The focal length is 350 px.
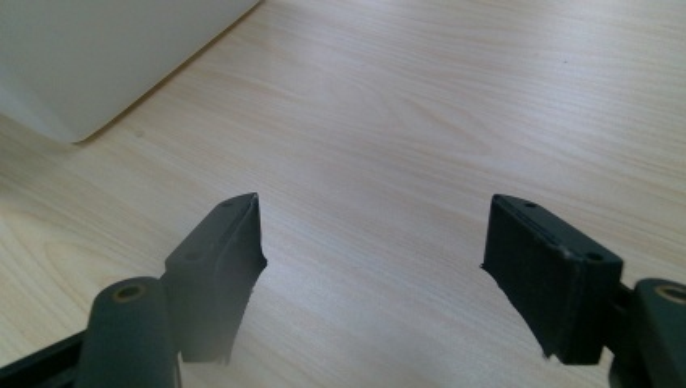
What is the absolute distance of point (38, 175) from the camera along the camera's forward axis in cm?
21.3

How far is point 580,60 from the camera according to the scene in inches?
10.21

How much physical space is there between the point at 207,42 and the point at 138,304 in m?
0.272

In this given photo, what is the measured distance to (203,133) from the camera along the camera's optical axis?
9.14 inches

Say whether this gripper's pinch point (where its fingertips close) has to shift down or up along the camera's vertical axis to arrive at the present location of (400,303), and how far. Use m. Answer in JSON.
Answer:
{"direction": "down", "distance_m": 0.046}

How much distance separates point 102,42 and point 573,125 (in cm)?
29.7

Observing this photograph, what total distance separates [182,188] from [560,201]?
21.7cm

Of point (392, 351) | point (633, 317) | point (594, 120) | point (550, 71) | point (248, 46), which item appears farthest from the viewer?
point (248, 46)

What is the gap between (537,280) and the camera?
0.079 metres

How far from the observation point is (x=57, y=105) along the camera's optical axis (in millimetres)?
202

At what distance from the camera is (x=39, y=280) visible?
0.176m

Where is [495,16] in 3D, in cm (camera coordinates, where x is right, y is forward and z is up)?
(12.9, 29.4, 14.9)

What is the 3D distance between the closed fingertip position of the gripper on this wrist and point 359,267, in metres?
0.072

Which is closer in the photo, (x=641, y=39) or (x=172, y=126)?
(x=172, y=126)

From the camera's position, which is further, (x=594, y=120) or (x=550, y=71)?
(x=550, y=71)

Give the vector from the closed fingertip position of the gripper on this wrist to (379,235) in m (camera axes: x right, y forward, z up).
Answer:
(0.011, 0.075, -0.016)

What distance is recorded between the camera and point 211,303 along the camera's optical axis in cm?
6.9

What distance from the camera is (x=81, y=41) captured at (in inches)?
7.87

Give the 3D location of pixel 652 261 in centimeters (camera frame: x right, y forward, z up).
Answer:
(15.5, 17.4, -3.4)

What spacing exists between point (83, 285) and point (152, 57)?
6.17 inches

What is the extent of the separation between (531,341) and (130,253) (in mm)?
201

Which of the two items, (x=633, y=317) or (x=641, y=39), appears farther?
(x=641, y=39)

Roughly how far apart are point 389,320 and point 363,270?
2.7cm

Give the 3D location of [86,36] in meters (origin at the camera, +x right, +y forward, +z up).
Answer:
(-0.147, 0.201, 0.091)

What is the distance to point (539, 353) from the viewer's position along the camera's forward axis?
15.3 centimetres

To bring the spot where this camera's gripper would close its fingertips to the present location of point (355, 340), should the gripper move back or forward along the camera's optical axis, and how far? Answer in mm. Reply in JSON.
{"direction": "forward", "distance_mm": 46}

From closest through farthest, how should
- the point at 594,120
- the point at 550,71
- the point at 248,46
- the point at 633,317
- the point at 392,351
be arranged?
the point at 633,317, the point at 392,351, the point at 594,120, the point at 550,71, the point at 248,46
